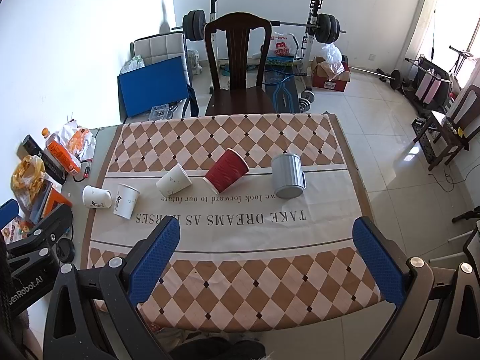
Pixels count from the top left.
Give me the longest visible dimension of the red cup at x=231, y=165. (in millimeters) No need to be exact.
116 mm
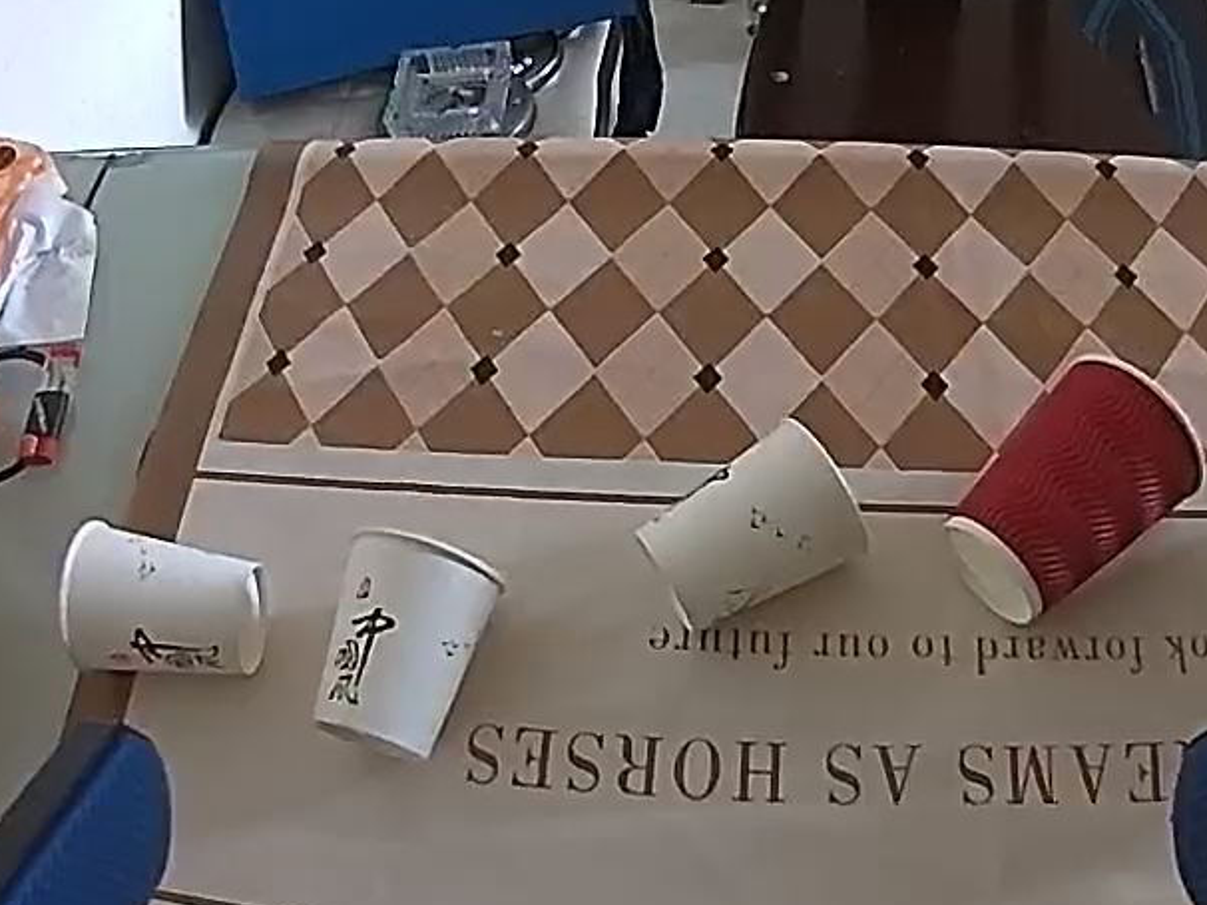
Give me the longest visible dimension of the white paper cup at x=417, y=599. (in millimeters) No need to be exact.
94 mm
